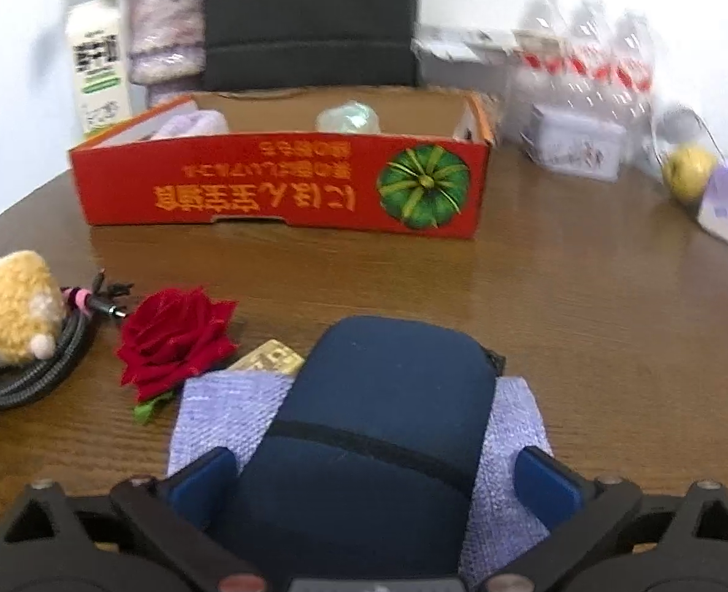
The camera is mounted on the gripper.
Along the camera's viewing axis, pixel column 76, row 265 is 28.9cm out.
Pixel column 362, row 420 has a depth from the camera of 12.5cm.
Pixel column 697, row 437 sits 16.0cm from the camera.
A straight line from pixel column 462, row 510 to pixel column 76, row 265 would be 31.1cm long.
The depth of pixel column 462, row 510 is 10.8cm.
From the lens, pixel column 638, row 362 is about 20.4cm away.
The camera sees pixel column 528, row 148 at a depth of 49.1cm.
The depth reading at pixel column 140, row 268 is 28.0cm.
